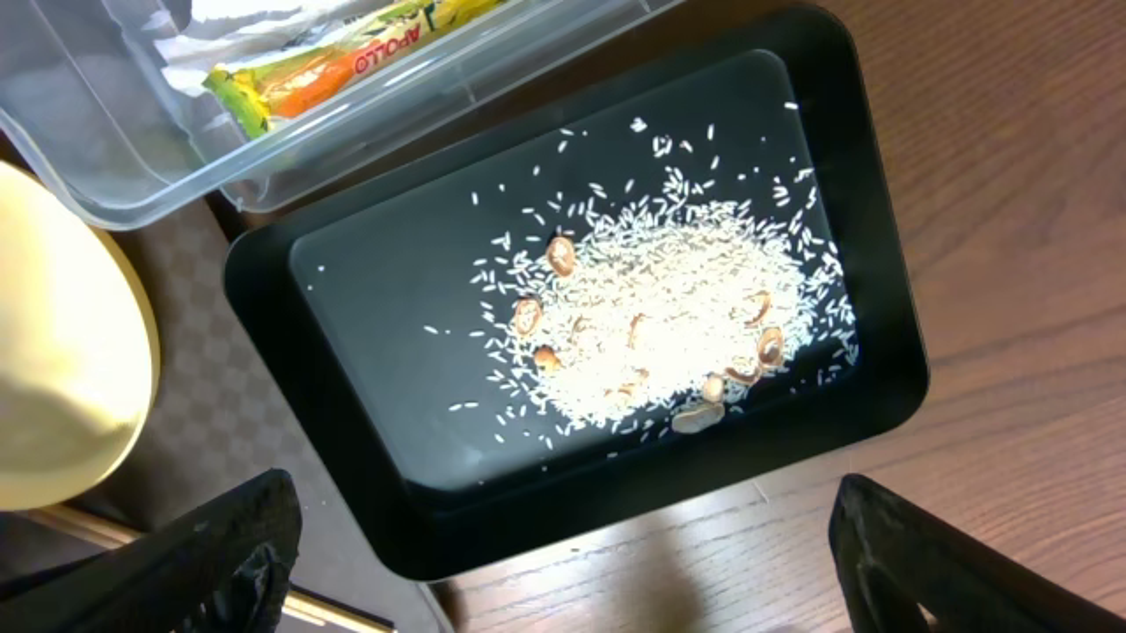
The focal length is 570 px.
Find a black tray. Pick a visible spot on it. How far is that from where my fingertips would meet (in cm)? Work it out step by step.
Where the fingertips would meet: at (556, 523), depth ≈ 9.5 cm
Black tray: at (460, 502), depth ≈ 31.5 cm
Ahead = object depth − fingertip depth = 31.5 − 9.5 = 22.0 cm
Right of the fingertips ≈ -5.4 cm
Down from the fingertips ≈ 6.9 cm
Distance = √(ahead² + right² + down²) = √(22.0² + (-5.4)² + 6.9²) = 23.7 cm
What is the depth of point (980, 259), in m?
0.275
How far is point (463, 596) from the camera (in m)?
0.335
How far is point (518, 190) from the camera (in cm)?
26.5
